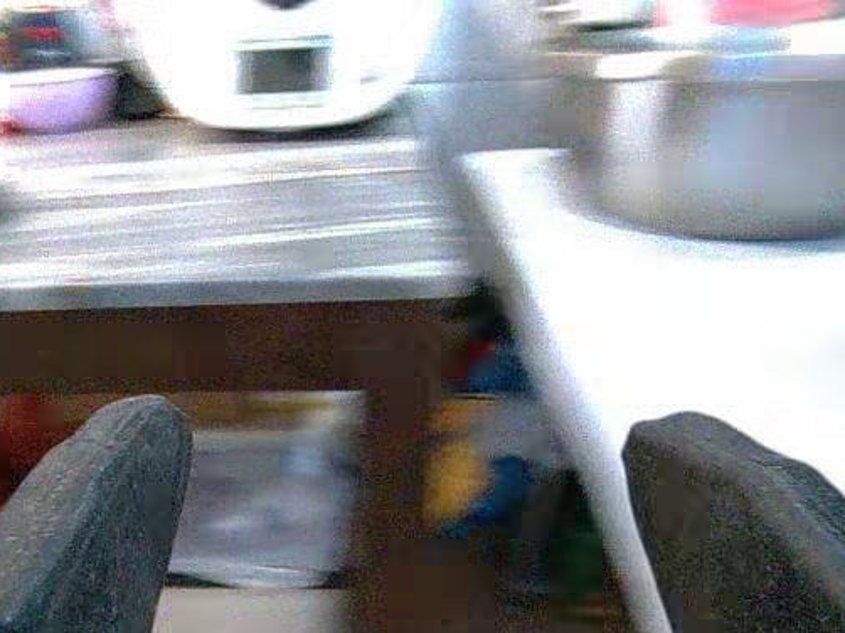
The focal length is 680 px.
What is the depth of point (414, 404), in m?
0.447
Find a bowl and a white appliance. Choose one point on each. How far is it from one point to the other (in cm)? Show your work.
Bowl: at (58, 100), depth ≈ 82.6 cm
White appliance: at (238, 63), depth ≈ 72.5 cm
Gap across the image ≈ 23.3 cm
Depth gap = 82.6 − 72.5 = 10.1 cm
Distance = √(gap across the image² + depth gap²) = √(23.3² + 10.1²) = 25.4 cm
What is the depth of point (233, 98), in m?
0.719
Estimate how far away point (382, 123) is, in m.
0.772
